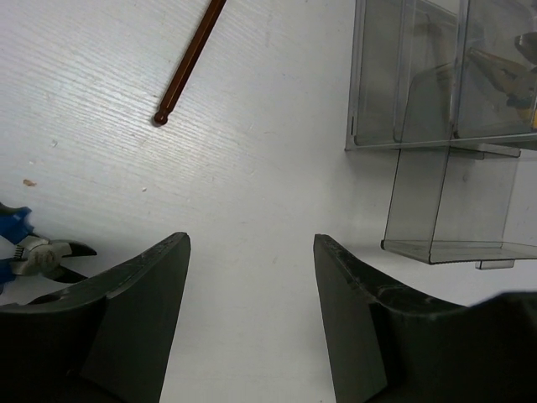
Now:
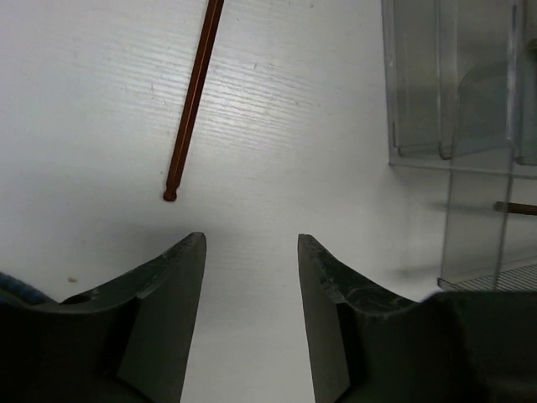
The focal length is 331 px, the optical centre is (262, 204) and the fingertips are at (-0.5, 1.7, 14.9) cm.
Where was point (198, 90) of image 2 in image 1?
[203, 39]
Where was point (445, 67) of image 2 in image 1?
[401, 70]
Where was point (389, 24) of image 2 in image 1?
[358, 37]
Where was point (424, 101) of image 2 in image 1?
[381, 98]
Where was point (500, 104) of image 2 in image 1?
[442, 101]
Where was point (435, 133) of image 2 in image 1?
[388, 122]
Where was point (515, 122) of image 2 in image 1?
[455, 109]
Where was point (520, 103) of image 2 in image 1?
[458, 98]
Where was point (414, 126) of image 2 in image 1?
[369, 118]
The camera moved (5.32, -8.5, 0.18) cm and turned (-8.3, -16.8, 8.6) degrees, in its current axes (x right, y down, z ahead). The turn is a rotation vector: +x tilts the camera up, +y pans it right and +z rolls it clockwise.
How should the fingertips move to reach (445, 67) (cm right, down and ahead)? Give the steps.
In image 1: (401, 70)
Lens distortion: small
Without the rotation = (401, 70) rotated by (8.3, 16.8, -8.6) degrees = (521, -58)
Shift in y = -58 - 67 = -125 px
Pixels from centre = -58 - 204 = -262 px
Depth = (focal length * move down - pixels from centre * move ahead) / shift = (331 * (-8.5) - (-262) * 0.18) / (-125) = (-2813.5 - (-47.16)) / (-125) = -2766.34 / (-125) = 22.1 cm
Right of the camera ~ 12.4 cm
Down from the camera ~ -9.3 cm
From the fingertips = (right, down, depth) - fingertips = (12.4, -9.3, 22.1) - (-0.5, 1.7, 14.9) = (12.9, -11.0, 7.2) cm
Would closing now pinch that exact spot? no
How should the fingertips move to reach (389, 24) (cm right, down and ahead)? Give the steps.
In image 1: (358, 37)
Lens distortion: small
Without the rotation = (358, 37) rotated by (8.3, 16.8, -8.6) degrees = (455, -83)
Shift in y = -83 - 24 = -107 px
Pixels from centre = -83 - 204 = -287 px
Depth = (focal length * move down - pixels from centre * move ahead) / shift = (331 * (-8.5) - (-287) * 0.18) / (-107) = (-2813.5 - (-51.66)) / (-107) = -2761.84 / (-107) = 25.8 cm
Right of the camera ~ 10.1 cm
Down from the camera ~ -14.2 cm
From the fingertips = (right, down, depth) - fingertips = (10.1, -14.2, 25.8) - (-0.5, 1.7, 14.9) = (10.6, -15.9, 10.9) cm
Would closing now pinch that exact spot? no
